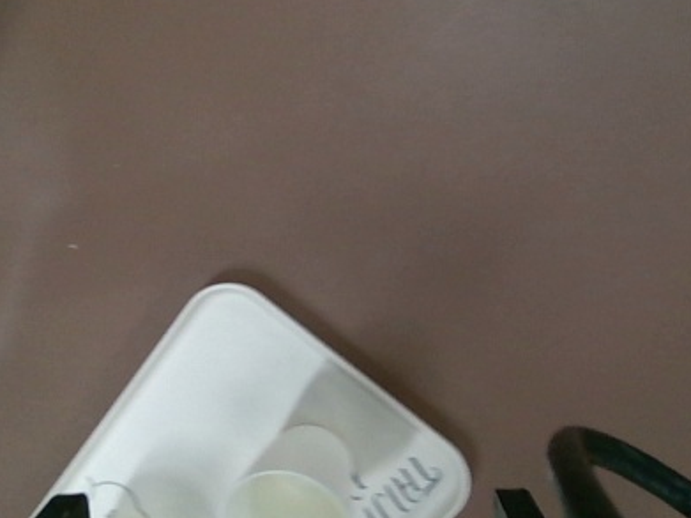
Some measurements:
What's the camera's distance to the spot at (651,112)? around 39.2 cm
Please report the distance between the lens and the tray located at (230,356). around 45.5 cm
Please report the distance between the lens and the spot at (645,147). around 39.6 cm
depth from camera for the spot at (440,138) around 41.2 cm
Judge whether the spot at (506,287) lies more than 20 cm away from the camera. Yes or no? yes
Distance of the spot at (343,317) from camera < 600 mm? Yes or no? yes
